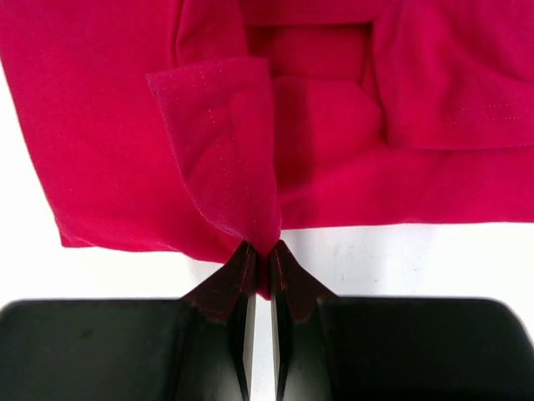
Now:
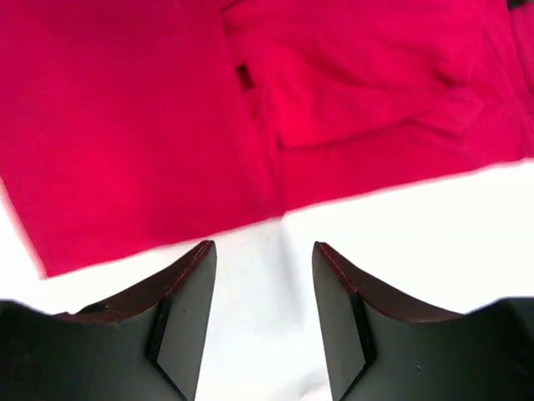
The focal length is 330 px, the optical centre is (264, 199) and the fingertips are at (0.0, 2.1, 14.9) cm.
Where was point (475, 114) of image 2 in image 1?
out of view
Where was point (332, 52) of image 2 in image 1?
[493, 25]
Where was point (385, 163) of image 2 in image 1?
[514, 190]
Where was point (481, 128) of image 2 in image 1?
out of view
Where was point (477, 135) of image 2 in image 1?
out of view
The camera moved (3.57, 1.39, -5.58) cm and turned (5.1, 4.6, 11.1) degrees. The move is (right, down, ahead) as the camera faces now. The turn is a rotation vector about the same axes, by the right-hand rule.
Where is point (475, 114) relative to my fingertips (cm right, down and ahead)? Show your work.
Match in image 1: out of view, so can't triangulate
Depth ≈ 25.6 cm
Right of the camera ≈ 16.6 cm
Down from the camera ≈ -6.6 cm
From the fingertips = (right, down, depth) − fingertips = (16.6, -6.6, 25.6) − (0.0, 2.1, 14.9) = (16.6, -8.7, 10.7) cm
Is that point where the fingertips would close? no
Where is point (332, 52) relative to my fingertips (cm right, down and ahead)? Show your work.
Match in image 1: (493, 25)
Lens distortion: small
Without the rotation = (493, 25) rotated by (-5.1, -4.6, -11.1) degrees = (416, 33)
Shift in x = 416 − 332 = 84 px
Pixels from centre = 416 − 264 = 152 px
Depth = (focal length × move right − pixels from centre × move ahead) / shift = (330 × 3.57 − 152 × (-5.58)) / 84 = (1178.1 − (-848.16)) / 84 = 2026.26 / 84 = 24.1 cm
Right of the camera ≈ 5.1 cm
Down from the camera ≈ -10.9 cm
From the fingertips = (right, down, depth) − fingertips = (5.1, -10.9, 24.1) − (0.0, 2.1, 14.9) = (5.1, -13.0, 9.2) cm
Is that point where the fingertips would close? no
